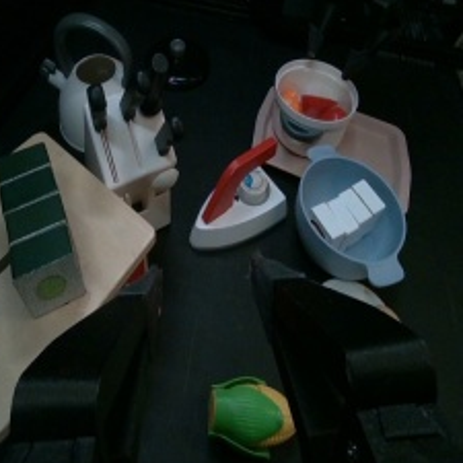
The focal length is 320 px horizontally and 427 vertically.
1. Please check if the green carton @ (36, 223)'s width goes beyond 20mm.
yes
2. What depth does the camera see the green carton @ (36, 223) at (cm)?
26.1cm
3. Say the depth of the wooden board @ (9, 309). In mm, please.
265mm
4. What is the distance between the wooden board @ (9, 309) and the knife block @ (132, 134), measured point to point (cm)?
17.5cm
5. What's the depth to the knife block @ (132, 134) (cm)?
35.2cm
